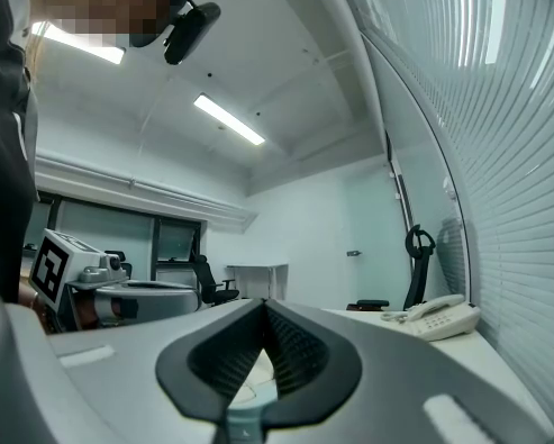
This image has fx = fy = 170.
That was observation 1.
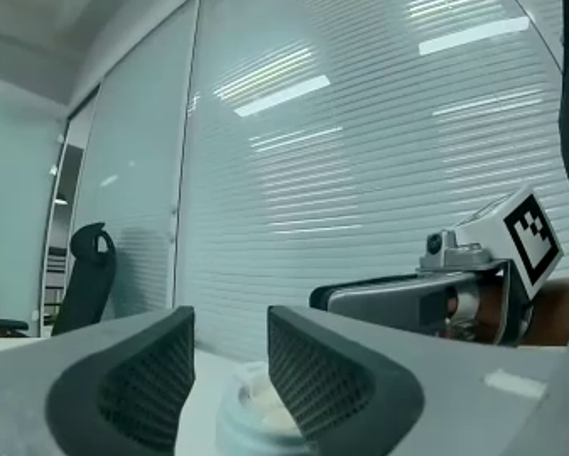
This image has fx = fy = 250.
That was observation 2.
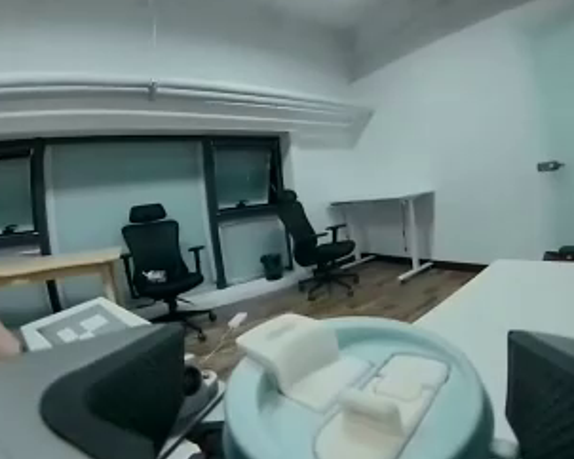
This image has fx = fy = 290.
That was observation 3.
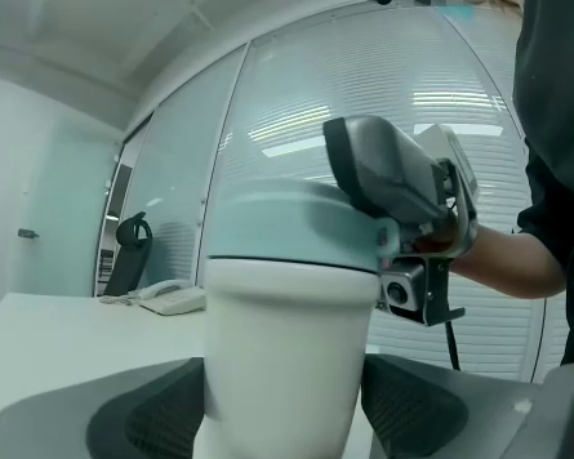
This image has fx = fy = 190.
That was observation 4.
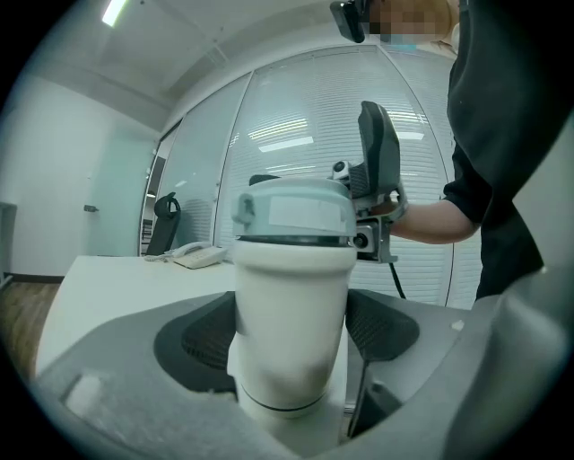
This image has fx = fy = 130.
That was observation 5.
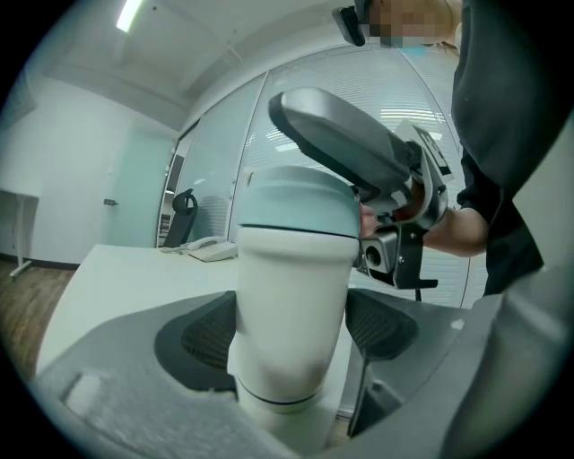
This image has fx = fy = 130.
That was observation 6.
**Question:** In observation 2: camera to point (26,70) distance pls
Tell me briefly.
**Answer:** The distance between the lens and point (26,70) is 1.42 m.

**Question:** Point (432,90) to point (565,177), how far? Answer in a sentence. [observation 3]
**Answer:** The segment joining point (432,90) and point (565,177) has a length of 1.64 m.

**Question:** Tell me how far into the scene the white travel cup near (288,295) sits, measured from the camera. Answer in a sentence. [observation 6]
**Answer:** The white travel cup near (288,295) sits 0.06 m from the camera.

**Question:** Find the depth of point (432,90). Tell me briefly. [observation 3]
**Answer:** Along the camera's viewing axis, point (432,90) is 2.59 m out.

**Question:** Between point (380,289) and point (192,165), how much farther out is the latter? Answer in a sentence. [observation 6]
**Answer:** Taking point (380,289) as the reference, point (192,165) is farther away by 0.78 m.

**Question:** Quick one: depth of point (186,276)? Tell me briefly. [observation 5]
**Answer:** The camera is separated from point (186,276) by 0.36 m.

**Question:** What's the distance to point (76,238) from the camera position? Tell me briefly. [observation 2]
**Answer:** The distance from the camera to point (76,238) is 0.89 m.

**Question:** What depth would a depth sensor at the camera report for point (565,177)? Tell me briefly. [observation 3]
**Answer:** Point (565,177) is at a depth of 1.62 m.

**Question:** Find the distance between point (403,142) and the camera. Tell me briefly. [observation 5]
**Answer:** In camera coordinates, point (403,142) has a depth of 0.42 m.

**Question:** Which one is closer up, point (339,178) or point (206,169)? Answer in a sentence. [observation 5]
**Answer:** When point (339,178) and point (206,169) are compared by distance to the camera, the closer is point (339,178).

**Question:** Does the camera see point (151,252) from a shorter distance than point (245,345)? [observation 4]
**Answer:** no

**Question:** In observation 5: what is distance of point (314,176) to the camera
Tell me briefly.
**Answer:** Point (314,176) lies at roughly 0.55 m from the camera.

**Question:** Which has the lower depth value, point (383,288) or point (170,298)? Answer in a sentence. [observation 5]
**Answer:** Of point (383,288) and point (170,298), the one in front from the camera's view is point (170,298).

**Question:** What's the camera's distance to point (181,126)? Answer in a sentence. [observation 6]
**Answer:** Seen from the camera, point (181,126) lies at a depth of 1.82 m.

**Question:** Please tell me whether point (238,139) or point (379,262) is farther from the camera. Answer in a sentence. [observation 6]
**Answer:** Between point (238,139) and point (379,262), the object deeper in the scene is point (238,139).

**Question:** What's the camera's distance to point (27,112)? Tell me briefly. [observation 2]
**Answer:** Looking through the camera, point (27,112) is about 1.50 m away.

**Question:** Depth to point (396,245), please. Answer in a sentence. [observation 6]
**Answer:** Relative to the camera, point (396,245) sits at a depth of 0.09 m.

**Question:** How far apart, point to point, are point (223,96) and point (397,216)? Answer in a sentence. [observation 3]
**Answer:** The segment joining point (223,96) and point (397,216) has a length of 2.36 m.

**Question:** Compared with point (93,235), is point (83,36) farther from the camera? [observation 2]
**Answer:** yes

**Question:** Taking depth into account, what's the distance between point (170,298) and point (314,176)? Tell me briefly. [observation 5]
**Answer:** Between point (170,298) and point (314,176), the distance is 0.62 m.

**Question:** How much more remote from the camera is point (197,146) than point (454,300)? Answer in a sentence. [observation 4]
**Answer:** From the camera, point (197,146) is more distant than point (454,300) by 0.61 m.

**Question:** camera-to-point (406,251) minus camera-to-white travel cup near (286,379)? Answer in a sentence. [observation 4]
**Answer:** Taking the white travel cup near (286,379) as the reference, point (406,251) is farther away by 0.08 m.

